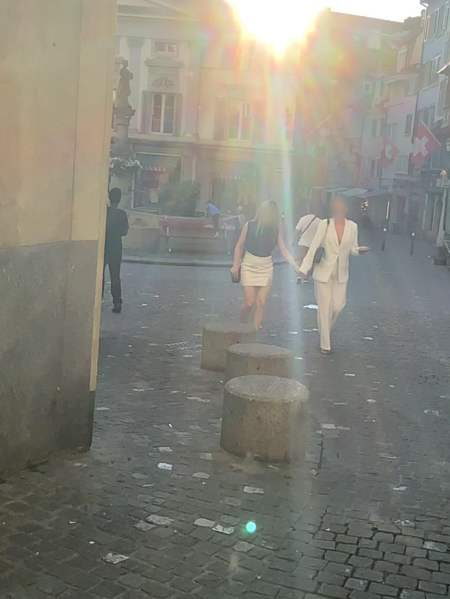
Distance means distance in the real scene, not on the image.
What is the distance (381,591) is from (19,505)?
1.48 m

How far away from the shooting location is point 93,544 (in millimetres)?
3201

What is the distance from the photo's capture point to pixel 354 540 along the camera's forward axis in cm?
352

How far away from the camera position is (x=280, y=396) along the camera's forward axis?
183 inches

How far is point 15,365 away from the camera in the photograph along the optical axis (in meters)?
3.87

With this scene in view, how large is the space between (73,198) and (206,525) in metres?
1.72

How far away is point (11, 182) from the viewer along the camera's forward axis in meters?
3.67

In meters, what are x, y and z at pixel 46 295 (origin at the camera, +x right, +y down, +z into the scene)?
(-0.86, -0.02, 4.06)

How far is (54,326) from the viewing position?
414cm

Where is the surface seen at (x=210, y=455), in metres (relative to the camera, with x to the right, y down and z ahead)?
(-0.08, 0.82, 4.42)

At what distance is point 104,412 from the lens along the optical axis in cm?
492

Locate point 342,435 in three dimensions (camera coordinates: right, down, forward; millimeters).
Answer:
(706, 816, 4999)

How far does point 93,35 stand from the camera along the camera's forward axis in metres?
4.06

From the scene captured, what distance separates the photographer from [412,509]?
3.93 m
